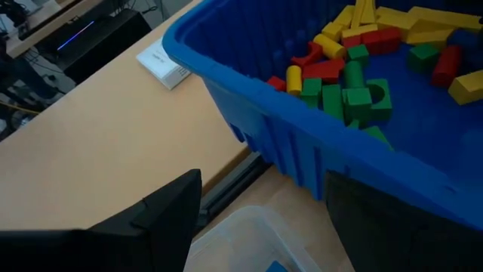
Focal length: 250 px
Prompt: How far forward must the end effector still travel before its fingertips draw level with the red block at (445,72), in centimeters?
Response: 27.5 centimeters

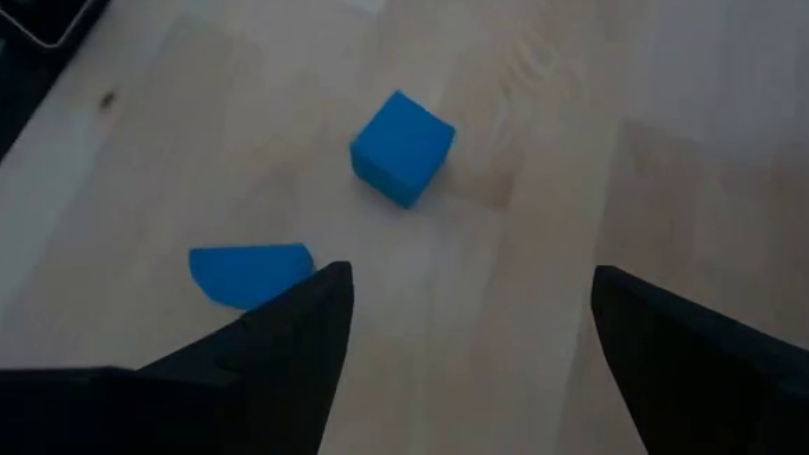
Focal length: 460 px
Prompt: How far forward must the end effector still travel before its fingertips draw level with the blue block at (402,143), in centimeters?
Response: 7.3 centimeters

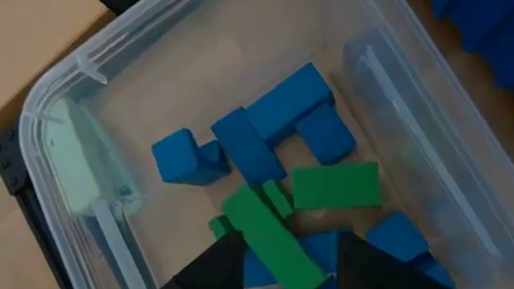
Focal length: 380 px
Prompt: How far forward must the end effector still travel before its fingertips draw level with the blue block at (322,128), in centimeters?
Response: 16.8 centimeters

